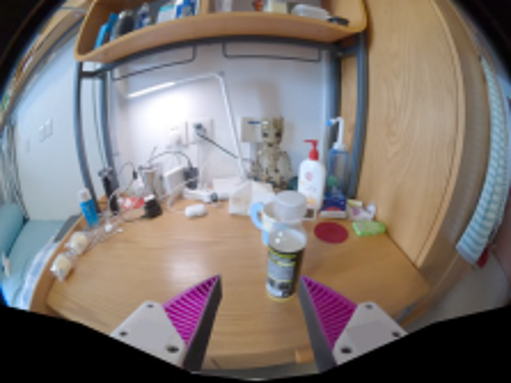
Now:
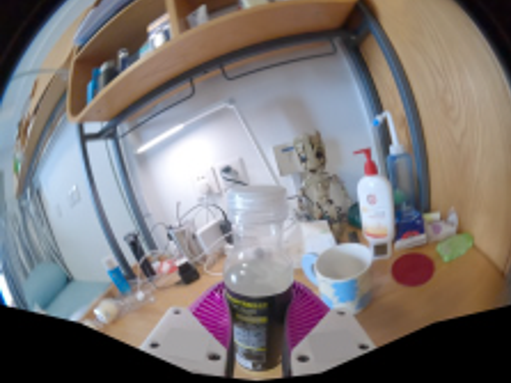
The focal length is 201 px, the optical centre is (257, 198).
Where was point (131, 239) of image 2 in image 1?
[105, 175]
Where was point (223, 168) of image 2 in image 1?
[195, 124]
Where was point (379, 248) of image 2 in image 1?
[308, 212]
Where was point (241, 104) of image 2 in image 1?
[228, 77]
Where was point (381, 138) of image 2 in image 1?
[330, 135]
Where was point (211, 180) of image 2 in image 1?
[183, 132]
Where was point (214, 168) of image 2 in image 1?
[187, 123]
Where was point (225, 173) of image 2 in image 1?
[197, 129]
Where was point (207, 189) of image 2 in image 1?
[177, 139]
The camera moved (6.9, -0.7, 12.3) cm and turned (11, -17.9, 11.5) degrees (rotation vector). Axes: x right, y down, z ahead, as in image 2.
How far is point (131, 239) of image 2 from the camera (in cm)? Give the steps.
Match in image 1: (105, 175)
Lens distortion: too large to triangulate
Depth ~ 48.9 cm
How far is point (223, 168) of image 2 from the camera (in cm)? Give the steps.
Match in image 1: (195, 124)
Lens distortion: too large to triangulate
Depth ~ 59.0 cm
